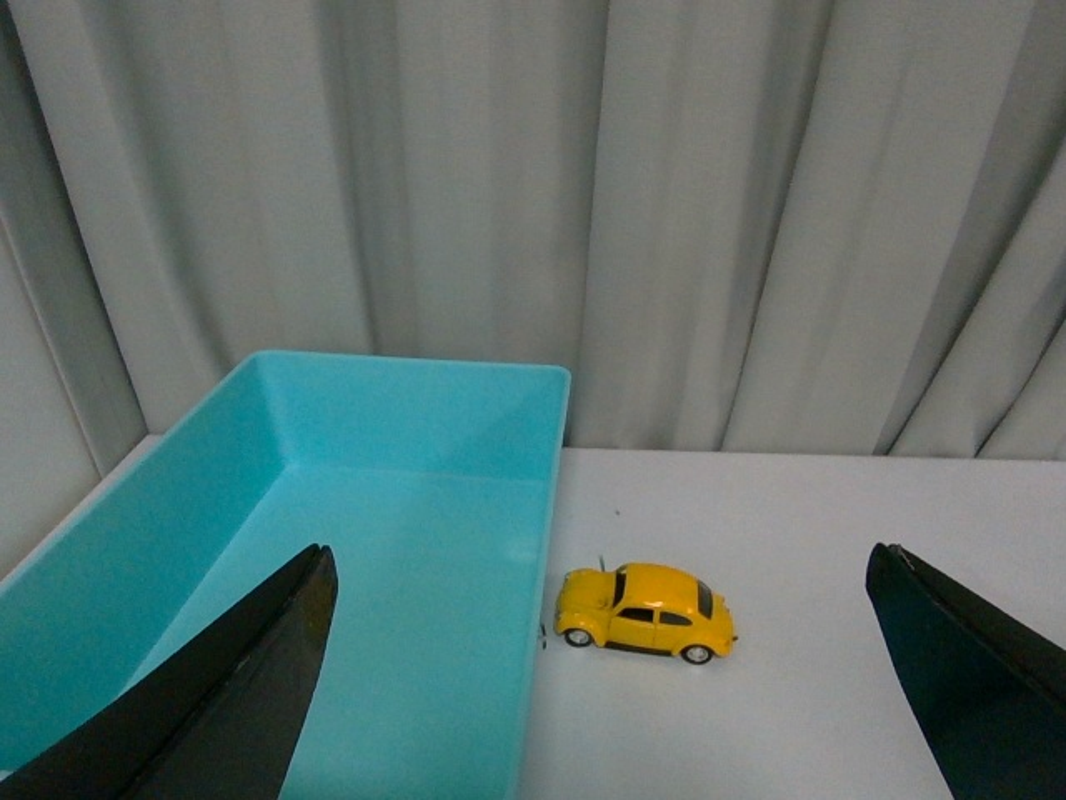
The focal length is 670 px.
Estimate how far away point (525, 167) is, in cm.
44.2
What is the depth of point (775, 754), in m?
0.345
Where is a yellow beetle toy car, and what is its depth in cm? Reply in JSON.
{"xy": [638, 607], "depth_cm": 37.7}
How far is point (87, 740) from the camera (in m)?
0.062
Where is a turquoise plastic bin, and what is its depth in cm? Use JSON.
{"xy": [408, 465], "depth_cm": 53.5}
